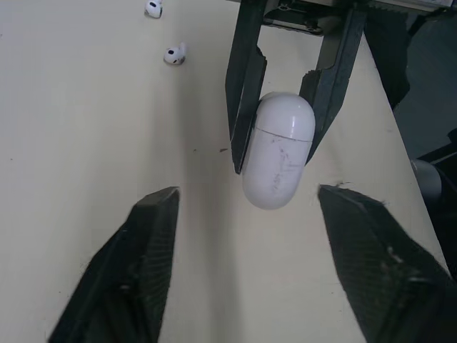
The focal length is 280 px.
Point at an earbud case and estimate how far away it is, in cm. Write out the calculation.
Pixel: (276, 153)
Opposite edges: (248, 143), (306, 158)
Size in the image = √((306 - 248)² + (158 - 143)²) = 60 px
True size ≈ 2.1 cm
Depth = focal length · true size / size in the image = 280 · 2.1 / 60 = 9.8 cm
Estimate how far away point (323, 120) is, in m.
0.11
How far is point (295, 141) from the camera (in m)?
0.09
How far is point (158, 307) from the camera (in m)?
0.07
